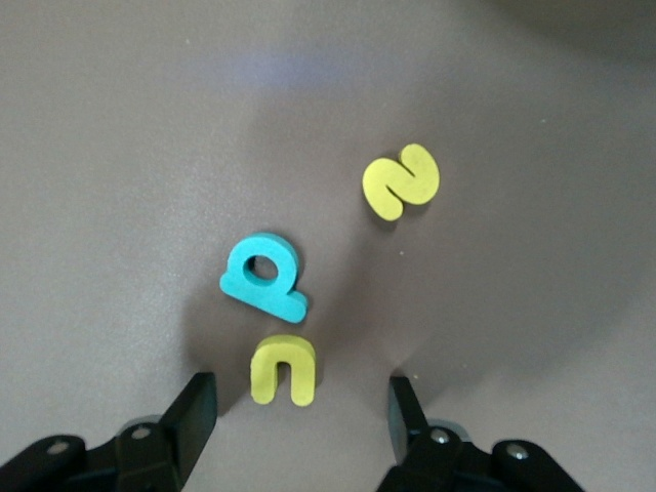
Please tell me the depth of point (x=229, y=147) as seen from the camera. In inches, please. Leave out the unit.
5.4
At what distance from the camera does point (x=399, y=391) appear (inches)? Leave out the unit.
5.5
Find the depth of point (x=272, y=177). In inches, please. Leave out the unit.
5.4
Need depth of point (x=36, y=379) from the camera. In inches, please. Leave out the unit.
6.1
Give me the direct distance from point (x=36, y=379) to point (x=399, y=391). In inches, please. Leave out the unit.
5.5
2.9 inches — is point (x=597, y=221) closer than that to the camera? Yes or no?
no
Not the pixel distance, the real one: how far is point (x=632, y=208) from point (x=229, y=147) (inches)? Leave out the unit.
5.6
